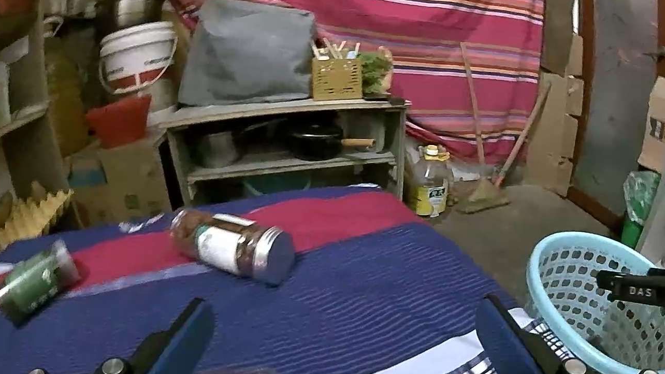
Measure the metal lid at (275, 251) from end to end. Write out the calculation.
Physical size ≈ 5.3 cm
Edges: (264, 282), (283, 231)
Size in pixels = √((283 - 264)² + (282 - 231)²) = 54 px
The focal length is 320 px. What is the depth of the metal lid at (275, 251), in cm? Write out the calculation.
Depth = focal length × physical size / size in pixels = 320 × 5.3 / 54 = 31.4 cm
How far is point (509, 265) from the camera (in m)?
1.095
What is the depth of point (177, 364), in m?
0.076
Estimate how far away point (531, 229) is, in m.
1.305
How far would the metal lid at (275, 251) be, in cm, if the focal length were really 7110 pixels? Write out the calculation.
Depth = focal length × physical size / size in pixels = 7110 × 5.3 / 54 = 697.8 cm
